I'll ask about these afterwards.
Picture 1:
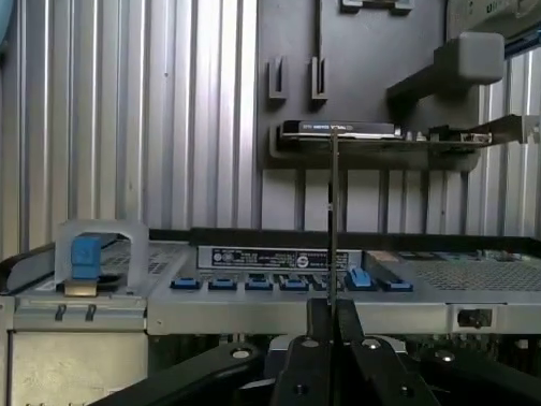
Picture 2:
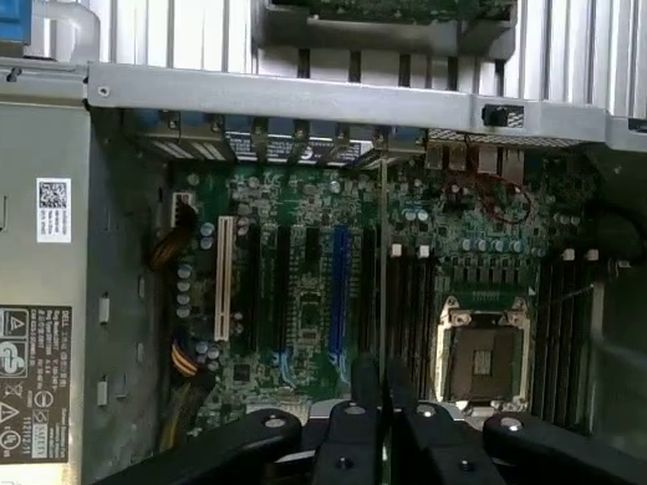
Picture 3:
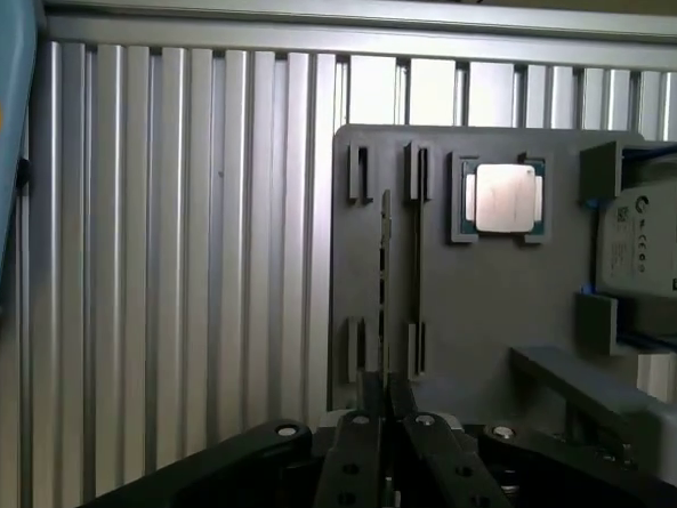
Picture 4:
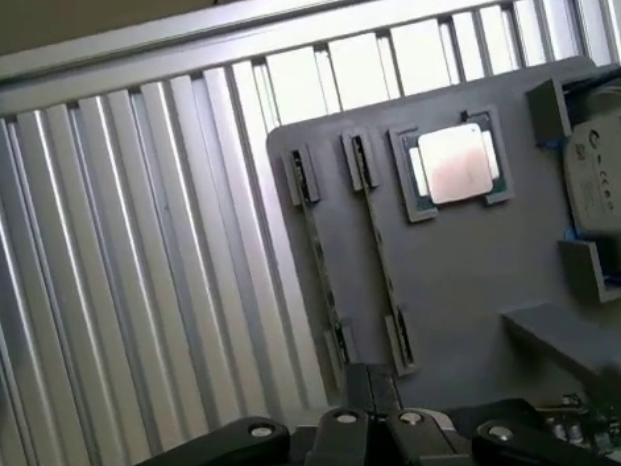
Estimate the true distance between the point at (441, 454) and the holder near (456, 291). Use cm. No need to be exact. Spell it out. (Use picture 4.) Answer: Twenty-four centimetres
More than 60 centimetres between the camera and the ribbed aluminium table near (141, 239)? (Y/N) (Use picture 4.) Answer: N
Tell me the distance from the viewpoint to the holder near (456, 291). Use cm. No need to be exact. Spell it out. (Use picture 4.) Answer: Thirty-two centimetres
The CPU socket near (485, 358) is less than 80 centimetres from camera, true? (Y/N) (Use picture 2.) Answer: Y
